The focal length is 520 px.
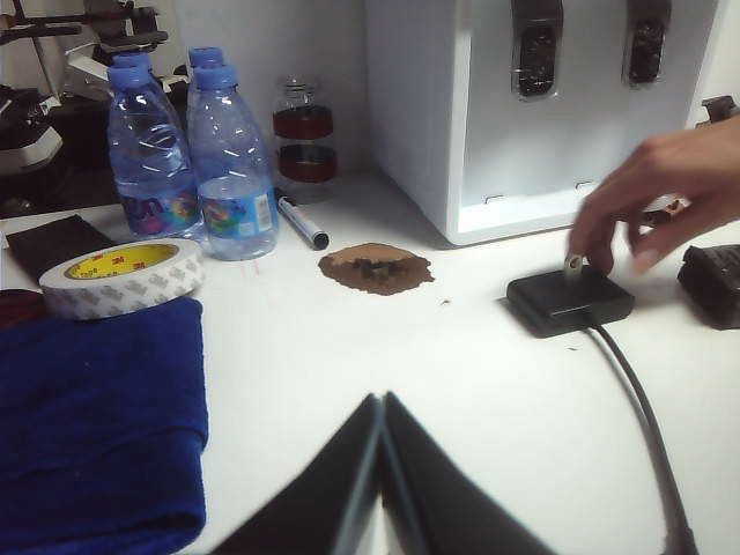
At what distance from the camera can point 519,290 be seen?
0.387m

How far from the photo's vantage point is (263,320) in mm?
409

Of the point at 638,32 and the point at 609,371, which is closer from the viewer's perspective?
the point at 609,371

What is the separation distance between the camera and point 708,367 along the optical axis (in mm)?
337

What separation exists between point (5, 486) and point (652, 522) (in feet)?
1.030

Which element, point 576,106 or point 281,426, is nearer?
point 281,426

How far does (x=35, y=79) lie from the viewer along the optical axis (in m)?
4.061

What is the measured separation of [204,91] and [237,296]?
170 millimetres

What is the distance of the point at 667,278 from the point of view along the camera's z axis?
42.9cm

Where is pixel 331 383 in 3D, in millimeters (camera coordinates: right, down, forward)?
(-32, 68, 343)

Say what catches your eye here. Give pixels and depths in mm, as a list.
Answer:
- tape roll [121, 279]: 375 mm
- blue cloth [100, 423]: 290 mm

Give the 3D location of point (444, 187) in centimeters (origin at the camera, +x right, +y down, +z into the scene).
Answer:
(5.8, -8.2, 47.0)

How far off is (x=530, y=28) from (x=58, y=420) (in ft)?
1.375

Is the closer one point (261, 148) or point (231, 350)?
point (231, 350)

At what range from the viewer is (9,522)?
0.800 feet

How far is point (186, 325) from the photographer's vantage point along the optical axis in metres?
0.374

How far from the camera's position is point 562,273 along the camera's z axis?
0.402 meters

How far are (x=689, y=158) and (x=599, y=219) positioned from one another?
0.068 metres
